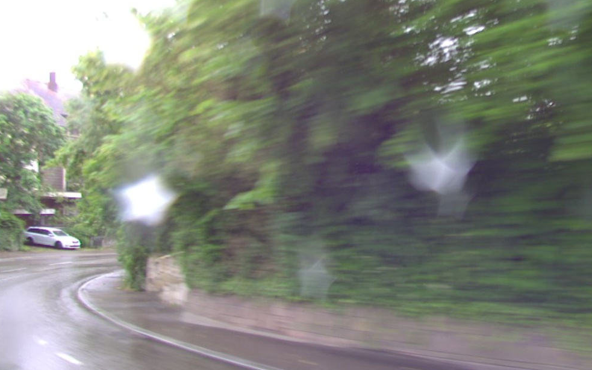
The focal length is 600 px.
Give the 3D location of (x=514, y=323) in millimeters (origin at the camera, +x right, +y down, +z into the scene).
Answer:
(2377, 1468, 6238)

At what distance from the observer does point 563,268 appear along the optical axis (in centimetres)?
618

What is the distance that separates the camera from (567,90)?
198 inches

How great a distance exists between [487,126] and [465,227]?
5.19ft

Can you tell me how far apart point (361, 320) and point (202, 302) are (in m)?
5.21

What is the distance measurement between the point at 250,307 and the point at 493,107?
6.32m

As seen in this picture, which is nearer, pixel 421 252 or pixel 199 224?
pixel 421 252

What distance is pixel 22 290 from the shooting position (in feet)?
65.6

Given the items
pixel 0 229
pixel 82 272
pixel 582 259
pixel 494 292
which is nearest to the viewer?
pixel 582 259

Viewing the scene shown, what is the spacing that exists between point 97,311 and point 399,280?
8.86 meters

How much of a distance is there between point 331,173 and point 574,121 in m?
3.55

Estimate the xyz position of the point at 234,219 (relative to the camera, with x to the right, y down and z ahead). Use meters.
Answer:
(-1.07, 0.62, 10.94)

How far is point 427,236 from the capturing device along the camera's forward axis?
23.7 ft

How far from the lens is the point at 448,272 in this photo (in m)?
6.91

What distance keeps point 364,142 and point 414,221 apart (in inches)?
53.3

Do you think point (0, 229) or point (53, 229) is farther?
point (53, 229)

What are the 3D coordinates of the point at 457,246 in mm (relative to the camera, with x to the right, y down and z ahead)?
(1883, 691, 6804)

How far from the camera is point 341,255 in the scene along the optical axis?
8455mm

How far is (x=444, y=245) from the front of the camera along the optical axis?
710 cm

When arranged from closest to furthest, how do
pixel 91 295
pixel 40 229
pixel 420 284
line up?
pixel 420 284 < pixel 91 295 < pixel 40 229

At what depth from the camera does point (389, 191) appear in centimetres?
703

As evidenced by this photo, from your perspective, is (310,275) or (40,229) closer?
(310,275)

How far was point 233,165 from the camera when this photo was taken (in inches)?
386
